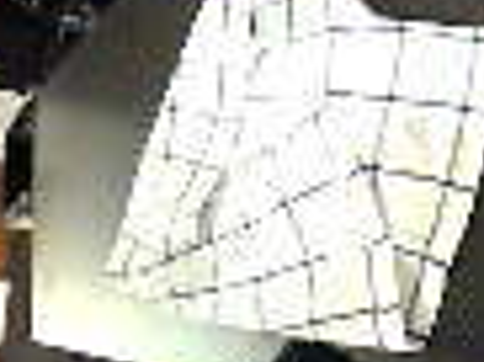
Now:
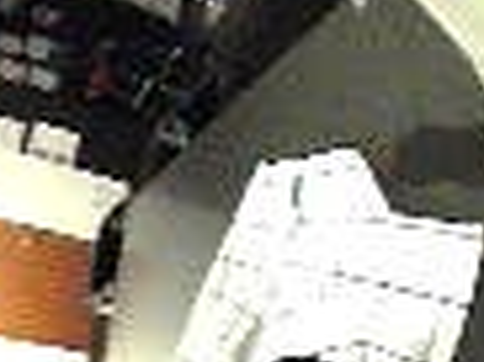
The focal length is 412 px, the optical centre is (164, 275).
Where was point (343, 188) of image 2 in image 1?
[316, 5]
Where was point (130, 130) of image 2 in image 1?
[28, 34]
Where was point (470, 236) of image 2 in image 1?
[481, 39]
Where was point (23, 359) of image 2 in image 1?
out of view
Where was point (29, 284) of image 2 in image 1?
out of view
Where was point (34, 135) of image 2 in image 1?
out of view
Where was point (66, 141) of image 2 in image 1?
out of view
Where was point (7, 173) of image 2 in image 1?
out of view
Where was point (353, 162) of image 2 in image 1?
out of view
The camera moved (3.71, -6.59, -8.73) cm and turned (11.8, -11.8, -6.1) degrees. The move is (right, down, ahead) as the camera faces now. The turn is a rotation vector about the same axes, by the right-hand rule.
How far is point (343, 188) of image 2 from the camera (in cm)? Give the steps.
Match in image 1: (316, 5)
Lens distortion: too large to triangulate
Depth by eye ≈ 42.5 cm
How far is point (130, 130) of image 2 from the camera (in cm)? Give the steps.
Match in image 1: (28, 34)
Lens distortion: too large to triangulate
Depth by eye ≈ 439.0 cm
